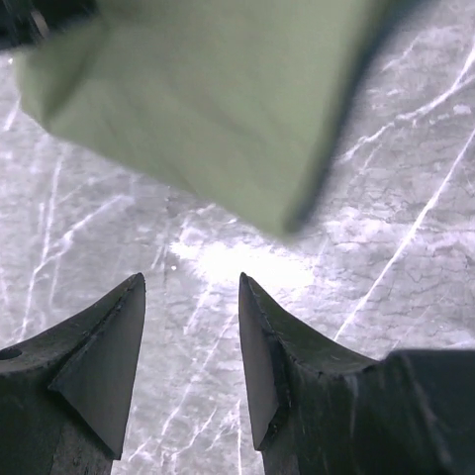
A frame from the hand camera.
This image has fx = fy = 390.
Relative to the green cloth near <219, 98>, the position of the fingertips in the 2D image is lower.
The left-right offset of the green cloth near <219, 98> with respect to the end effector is 1.5 centimetres to the right.
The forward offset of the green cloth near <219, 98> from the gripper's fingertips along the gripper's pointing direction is 17.3 centimetres.
